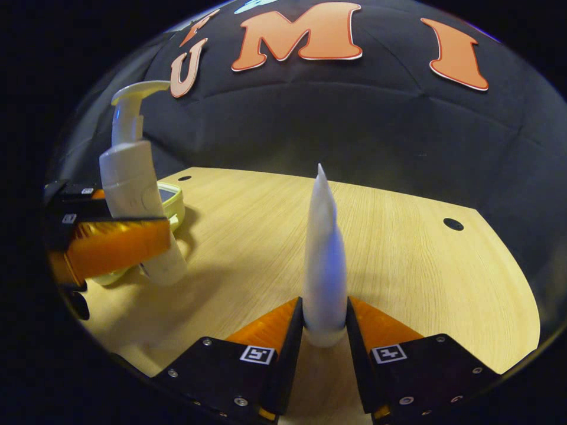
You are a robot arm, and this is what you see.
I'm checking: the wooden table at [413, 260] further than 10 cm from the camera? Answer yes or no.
Yes.

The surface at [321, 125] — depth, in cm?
43.3 cm.

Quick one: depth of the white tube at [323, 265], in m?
0.111 m.

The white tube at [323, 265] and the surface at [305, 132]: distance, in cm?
45.3 cm.

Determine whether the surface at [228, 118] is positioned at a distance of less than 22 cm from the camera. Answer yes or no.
No.

